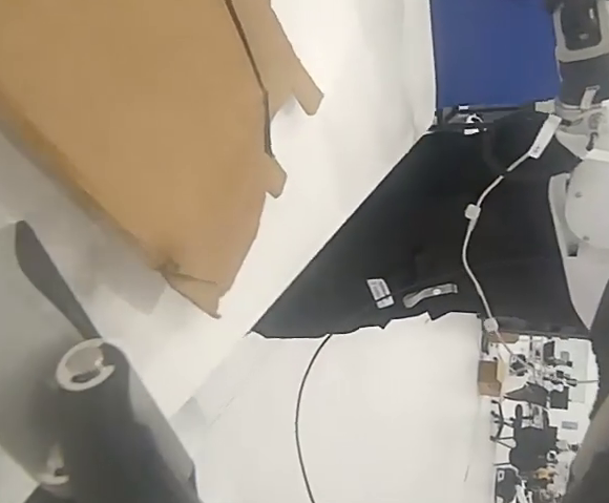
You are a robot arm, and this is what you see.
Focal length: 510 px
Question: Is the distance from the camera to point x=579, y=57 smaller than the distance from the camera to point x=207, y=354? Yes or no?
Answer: no

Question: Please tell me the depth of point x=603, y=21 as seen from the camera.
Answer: Somewhere near 33.2 centimeters.

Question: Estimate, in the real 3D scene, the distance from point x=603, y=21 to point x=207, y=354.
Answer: About 35.3 centimeters, straight-line.

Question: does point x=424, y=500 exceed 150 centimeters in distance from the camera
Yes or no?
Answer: yes

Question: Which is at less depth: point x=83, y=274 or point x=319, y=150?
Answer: Point x=83, y=274 is nearer.

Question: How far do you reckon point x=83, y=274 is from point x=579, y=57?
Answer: My estimate is 36.9 centimeters.

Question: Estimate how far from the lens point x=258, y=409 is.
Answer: Somewhere near 167.1 centimeters.

